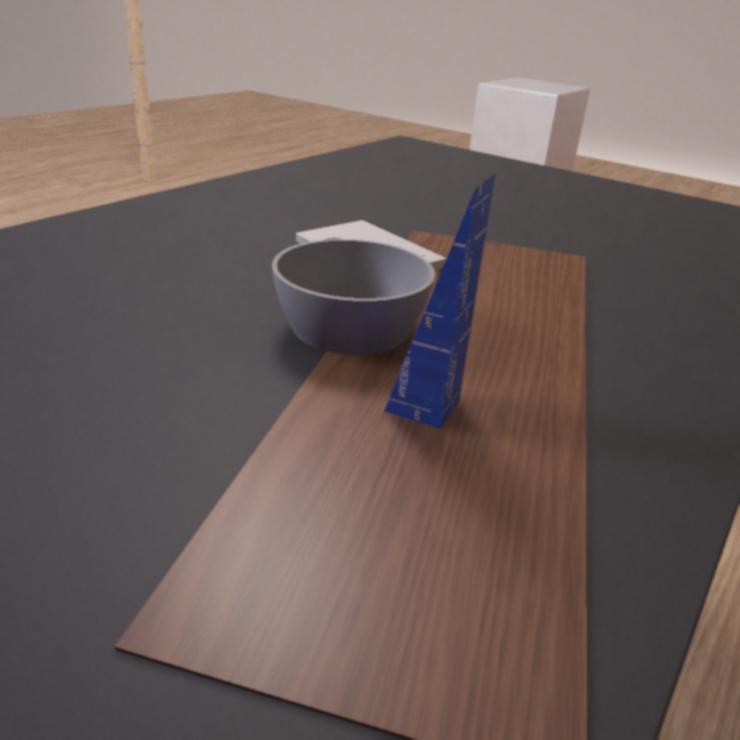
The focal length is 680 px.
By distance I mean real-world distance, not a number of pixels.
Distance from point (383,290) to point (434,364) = 0.191 m
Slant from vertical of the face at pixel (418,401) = 0°
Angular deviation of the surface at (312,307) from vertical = 10°
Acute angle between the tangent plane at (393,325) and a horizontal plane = 73°
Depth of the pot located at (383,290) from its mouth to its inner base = 0.048 m
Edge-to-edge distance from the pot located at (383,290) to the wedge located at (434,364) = 0.043 m
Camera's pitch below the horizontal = 30°
